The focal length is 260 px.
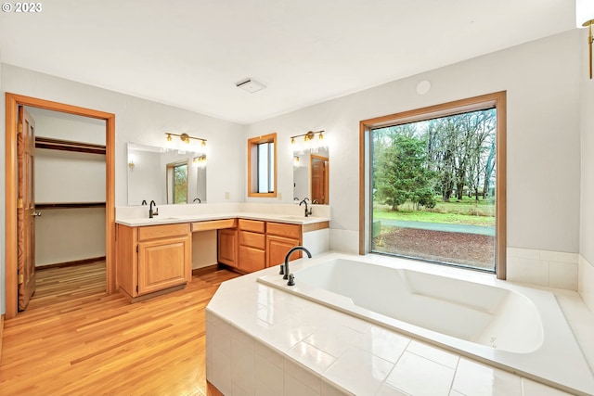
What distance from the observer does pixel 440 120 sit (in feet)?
8.57

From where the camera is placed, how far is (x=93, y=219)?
4324mm

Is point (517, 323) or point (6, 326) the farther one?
point (6, 326)

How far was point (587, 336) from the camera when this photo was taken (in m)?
1.27

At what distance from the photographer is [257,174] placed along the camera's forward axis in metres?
4.31

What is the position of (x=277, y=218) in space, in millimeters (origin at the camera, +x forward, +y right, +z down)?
(3197, -250, 256)

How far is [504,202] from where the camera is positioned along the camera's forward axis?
2133 mm

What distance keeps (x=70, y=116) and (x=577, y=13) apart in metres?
5.00

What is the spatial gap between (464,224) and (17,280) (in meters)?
4.30

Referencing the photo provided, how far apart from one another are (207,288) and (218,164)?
187cm

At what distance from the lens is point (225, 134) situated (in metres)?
4.10

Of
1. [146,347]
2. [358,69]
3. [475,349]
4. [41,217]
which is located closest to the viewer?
[475,349]

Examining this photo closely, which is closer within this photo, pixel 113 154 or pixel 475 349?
pixel 475 349

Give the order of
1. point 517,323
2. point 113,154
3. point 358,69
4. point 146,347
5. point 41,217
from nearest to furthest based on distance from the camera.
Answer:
point 517,323 < point 146,347 < point 358,69 < point 113,154 < point 41,217

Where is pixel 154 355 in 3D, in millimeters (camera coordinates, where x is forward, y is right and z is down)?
(1820, -1017, 1126)

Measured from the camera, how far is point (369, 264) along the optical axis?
8.30 ft

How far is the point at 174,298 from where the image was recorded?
2832 millimetres

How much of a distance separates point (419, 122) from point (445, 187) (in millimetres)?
745

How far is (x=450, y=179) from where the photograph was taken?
2570 millimetres

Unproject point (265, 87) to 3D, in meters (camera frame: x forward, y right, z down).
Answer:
(2.90, -0.35, -1.26)

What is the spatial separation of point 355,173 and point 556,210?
172 cm

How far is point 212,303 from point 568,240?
259 cm

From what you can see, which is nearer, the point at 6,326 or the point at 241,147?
the point at 6,326
